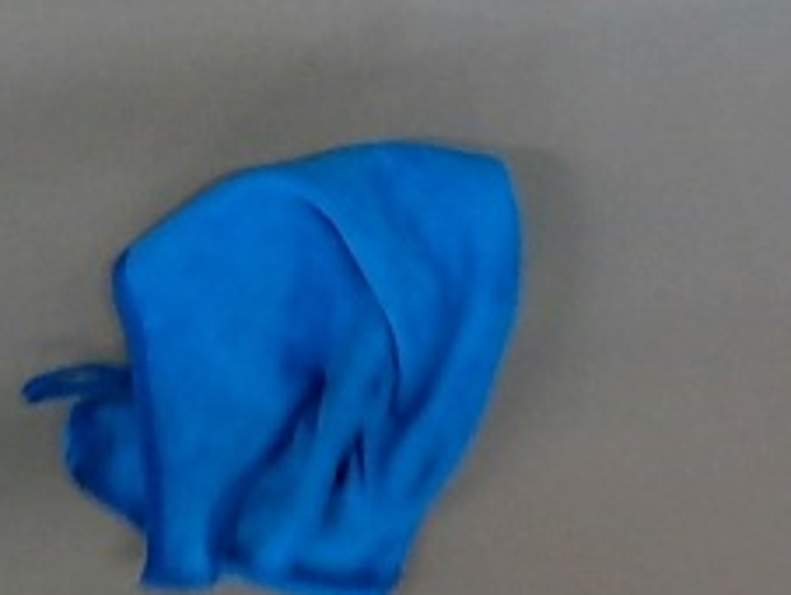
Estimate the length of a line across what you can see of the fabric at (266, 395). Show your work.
True span ≈ 13.4 cm
Opposite edges: (246, 580), (292, 162)
Apparent span = √((292 - 246)² + (580 - 162)²) = 421 px
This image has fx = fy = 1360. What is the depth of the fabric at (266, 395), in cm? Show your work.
Depth = focal length · true span / apparent span = 1360 · 13.4 / 421 = 43.3 cm
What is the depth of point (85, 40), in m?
0.415
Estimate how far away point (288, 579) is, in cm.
43.5
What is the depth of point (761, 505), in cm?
46.2
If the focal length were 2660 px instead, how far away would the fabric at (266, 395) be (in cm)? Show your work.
Depth = focal length · true span / apparent span = 2660 · 13.4 / 421 = 84.7 cm
